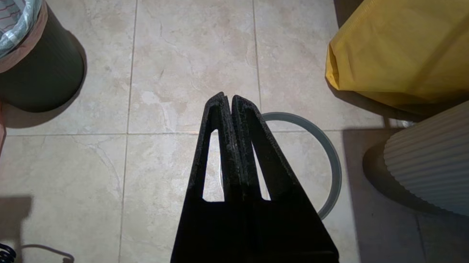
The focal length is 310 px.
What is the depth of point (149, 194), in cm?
66.2
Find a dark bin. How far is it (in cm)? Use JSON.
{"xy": [38, 85], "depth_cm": 59.6}
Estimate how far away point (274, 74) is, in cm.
74.0
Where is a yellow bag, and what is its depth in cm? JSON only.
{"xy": [421, 54], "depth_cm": 51.2}
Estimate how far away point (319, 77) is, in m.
0.735
